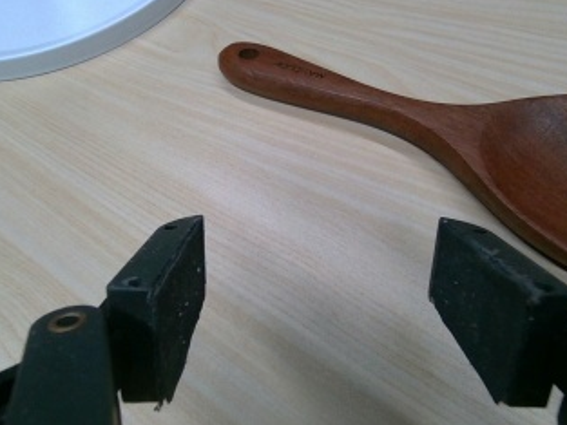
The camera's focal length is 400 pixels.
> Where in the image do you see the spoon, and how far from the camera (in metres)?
<457, 113>, 0.153 m
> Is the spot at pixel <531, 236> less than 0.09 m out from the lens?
No
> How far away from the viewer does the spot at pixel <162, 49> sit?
0.216 m
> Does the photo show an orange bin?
No
